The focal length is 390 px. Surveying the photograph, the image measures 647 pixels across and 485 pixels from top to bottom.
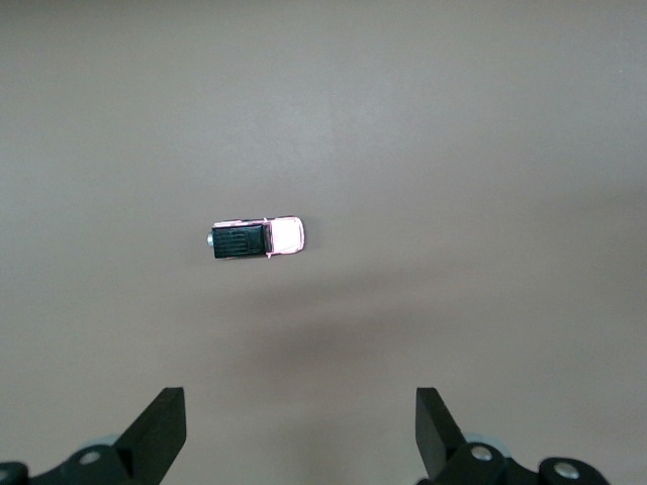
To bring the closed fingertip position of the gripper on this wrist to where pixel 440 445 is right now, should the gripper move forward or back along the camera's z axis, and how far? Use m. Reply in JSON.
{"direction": "back", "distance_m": 0.049}

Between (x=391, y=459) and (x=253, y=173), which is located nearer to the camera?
(x=253, y=173)

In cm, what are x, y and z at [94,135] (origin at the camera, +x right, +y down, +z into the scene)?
(-32.9, -15.8, 55.1)

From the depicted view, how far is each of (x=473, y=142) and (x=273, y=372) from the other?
1.483ft

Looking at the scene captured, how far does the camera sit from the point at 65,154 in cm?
55.5

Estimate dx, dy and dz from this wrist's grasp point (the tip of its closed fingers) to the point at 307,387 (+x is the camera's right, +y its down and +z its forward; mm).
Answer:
(-19, 157, 445)

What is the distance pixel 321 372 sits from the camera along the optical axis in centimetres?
60.6

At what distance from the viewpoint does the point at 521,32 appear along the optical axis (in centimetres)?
53.3

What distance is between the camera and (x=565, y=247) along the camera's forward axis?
22.74 inches

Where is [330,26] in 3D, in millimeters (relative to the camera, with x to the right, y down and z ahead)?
(5, -300, 531)

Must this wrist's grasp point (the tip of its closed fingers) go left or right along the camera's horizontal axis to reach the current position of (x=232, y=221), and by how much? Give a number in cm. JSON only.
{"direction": "left", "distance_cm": 12.6}

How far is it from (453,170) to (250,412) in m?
0.482

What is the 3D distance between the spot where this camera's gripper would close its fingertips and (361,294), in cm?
42.8

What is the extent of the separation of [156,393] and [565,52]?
782 mm

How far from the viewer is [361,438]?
2.042 feet

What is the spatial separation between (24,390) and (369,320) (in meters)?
0.549

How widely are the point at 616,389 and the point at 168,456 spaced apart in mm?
716

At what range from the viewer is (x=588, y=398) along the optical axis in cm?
61.4

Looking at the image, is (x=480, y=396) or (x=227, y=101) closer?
(x=227, y=101)

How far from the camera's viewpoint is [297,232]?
55.2 centimetres

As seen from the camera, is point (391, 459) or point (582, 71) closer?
point (582, 71)

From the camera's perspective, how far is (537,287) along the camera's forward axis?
0.587m

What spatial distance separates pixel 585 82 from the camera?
543mm

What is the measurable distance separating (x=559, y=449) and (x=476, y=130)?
52.3cm

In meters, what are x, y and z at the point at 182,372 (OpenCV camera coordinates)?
(-0.224, 0.195, 0.605)
